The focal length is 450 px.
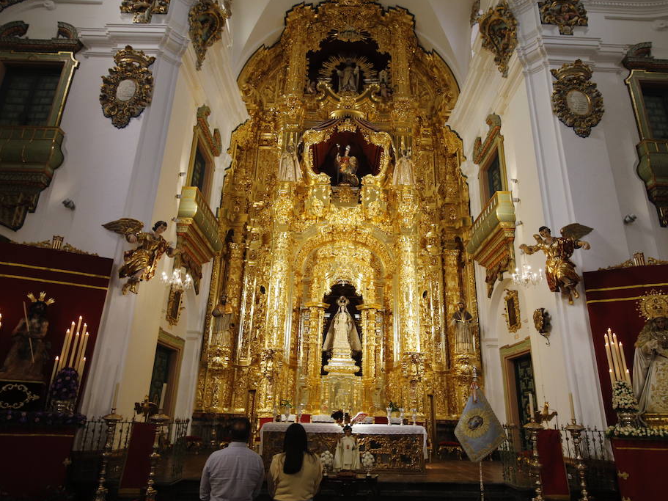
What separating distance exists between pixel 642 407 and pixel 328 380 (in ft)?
27.2

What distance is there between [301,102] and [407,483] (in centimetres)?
1306

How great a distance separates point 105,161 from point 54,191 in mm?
1149

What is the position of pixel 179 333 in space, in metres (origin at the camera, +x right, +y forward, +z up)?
(-4.04, 11.77, -2.18)

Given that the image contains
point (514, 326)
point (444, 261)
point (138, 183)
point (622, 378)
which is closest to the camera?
point (622, 378)

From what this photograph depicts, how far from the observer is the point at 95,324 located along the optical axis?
25.4 ft

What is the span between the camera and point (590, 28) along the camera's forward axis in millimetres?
10612

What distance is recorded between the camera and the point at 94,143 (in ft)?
30.6

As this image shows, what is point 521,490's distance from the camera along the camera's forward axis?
22.0 feet

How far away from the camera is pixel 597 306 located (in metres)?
7.69

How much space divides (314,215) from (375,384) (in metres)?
5.75

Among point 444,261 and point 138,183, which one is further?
point 444,261

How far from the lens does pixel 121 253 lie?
837cm

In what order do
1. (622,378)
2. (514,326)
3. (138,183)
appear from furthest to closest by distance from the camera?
(514,326) → (138,183) → (622,378)

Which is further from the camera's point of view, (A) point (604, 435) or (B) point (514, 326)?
(B) point (514, 326)

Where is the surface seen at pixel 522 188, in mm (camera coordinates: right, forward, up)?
(4252, 10134, 1381)

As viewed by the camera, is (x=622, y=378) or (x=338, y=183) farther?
(x=338, y=183)

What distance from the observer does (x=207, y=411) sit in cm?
1202

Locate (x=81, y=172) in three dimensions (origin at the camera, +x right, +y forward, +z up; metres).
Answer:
(-5.05, 9.08, 1.56)

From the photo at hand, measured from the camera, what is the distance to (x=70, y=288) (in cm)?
773

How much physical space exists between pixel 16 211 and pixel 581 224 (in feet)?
35.4

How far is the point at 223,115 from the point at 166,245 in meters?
7.04

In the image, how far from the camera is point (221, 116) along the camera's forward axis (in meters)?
14.1
